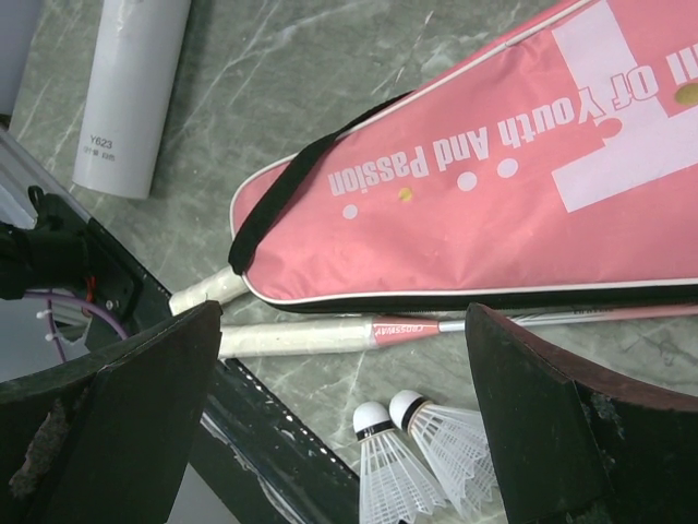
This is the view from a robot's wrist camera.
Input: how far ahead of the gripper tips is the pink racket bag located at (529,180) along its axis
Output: 10.3 cm
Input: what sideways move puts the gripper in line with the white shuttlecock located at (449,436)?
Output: right 5.9 cm
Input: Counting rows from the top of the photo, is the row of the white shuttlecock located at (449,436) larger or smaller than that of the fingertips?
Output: larger
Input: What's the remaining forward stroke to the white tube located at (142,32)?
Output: 30.5 cm
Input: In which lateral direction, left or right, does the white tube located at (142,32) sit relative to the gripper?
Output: left
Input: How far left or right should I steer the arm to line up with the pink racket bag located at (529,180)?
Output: right 9.9 cm
